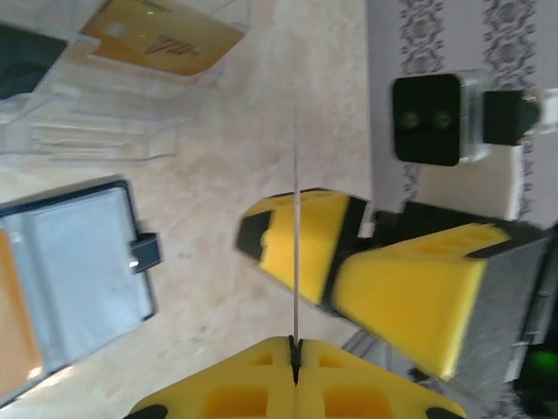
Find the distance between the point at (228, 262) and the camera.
The depth is 394 mm.
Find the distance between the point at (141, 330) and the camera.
The depth is 311 mm.
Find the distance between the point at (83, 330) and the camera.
The depth is 260 mm.
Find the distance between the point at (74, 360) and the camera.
The depth is 257 mm.
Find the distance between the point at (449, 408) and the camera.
The depth is 62 mm.
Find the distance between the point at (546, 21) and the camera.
The depth is 593 mm.
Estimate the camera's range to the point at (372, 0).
Somewhere near 696 mm.
